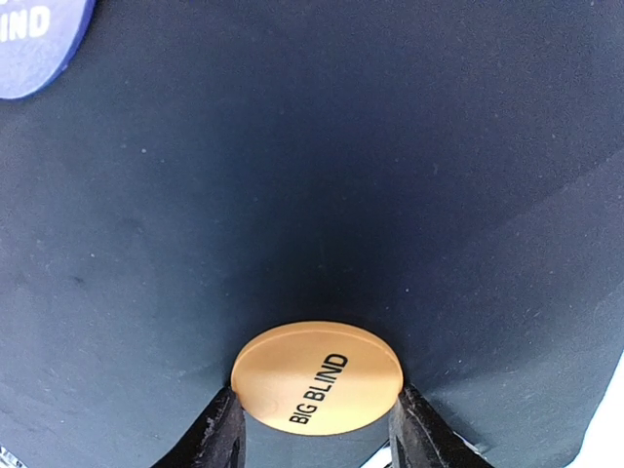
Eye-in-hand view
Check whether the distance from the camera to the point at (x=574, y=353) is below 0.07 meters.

No

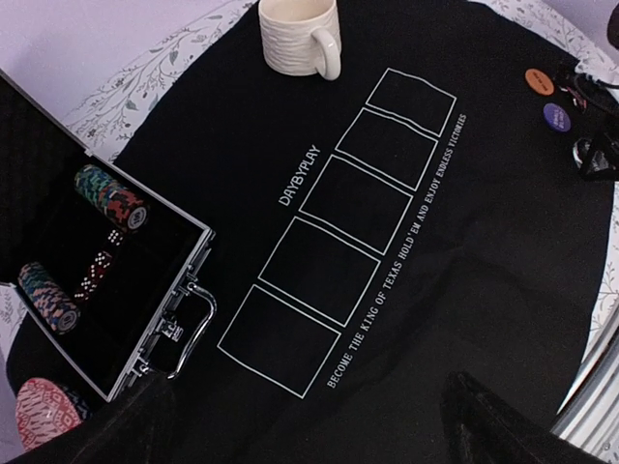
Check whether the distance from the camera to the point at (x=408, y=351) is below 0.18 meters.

No

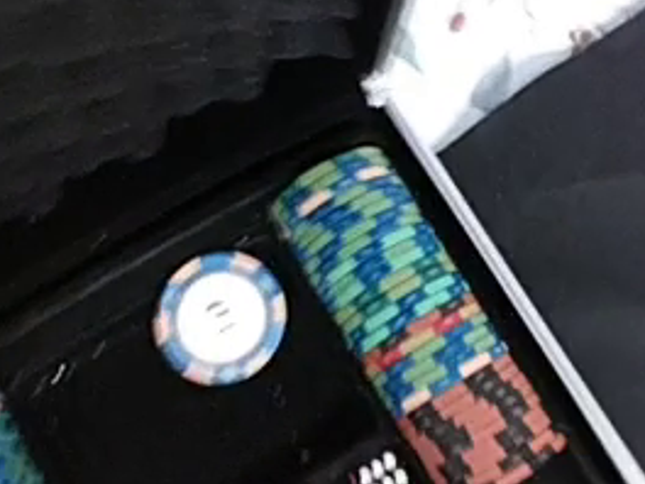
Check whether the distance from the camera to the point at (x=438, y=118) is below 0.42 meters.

Yes

